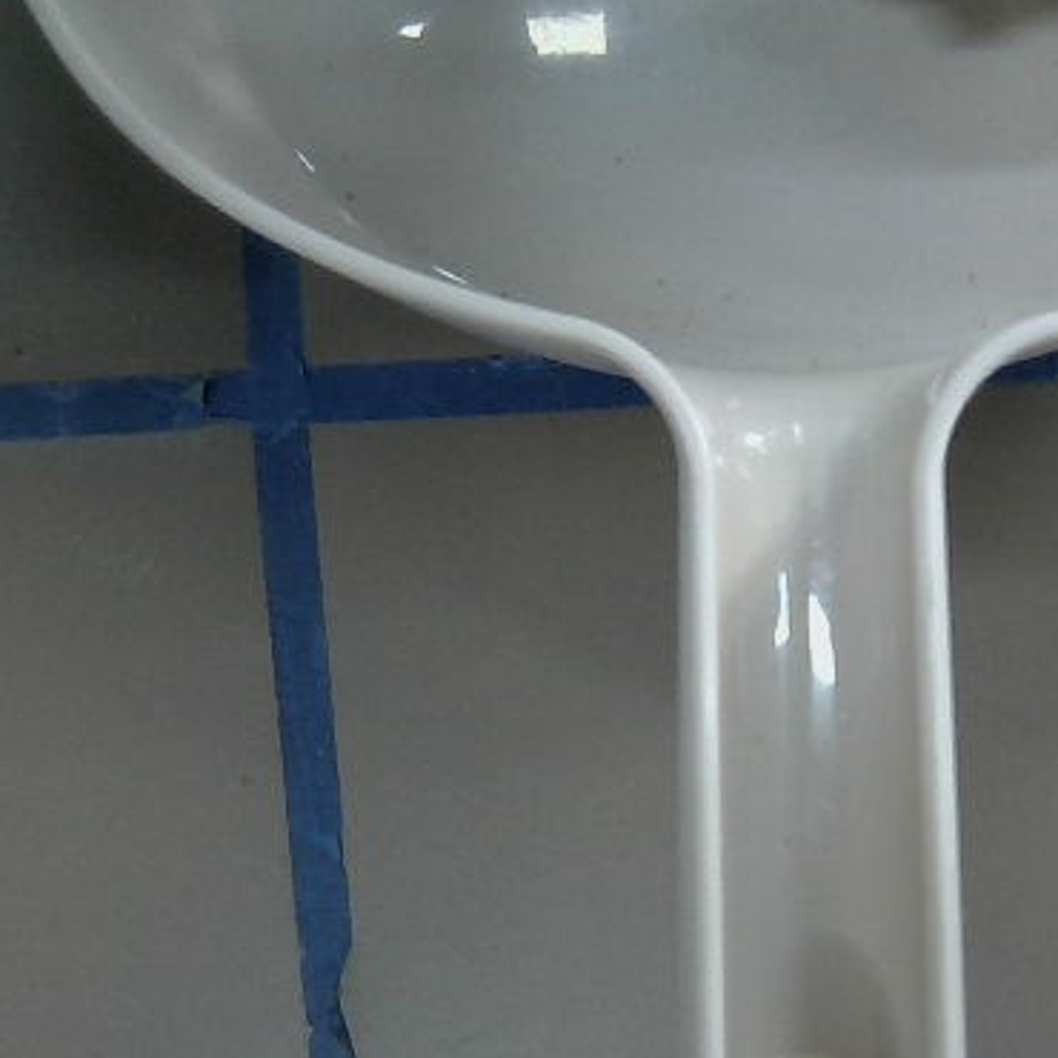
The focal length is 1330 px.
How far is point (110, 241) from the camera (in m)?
0.234
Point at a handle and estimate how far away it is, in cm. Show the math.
Location: (822, 793)
Opposite edges: (683, 867), (955, 862)
Apparent size = √((955 - 683)² + (867 - 862)²) = 272 px
Actual size ≈ 3.0 cm
Depth = focal length × actual size / apparent size = 1330 × 3.0 / 272 = 14.7 cm
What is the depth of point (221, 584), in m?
0.240
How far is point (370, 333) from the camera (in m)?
0.234
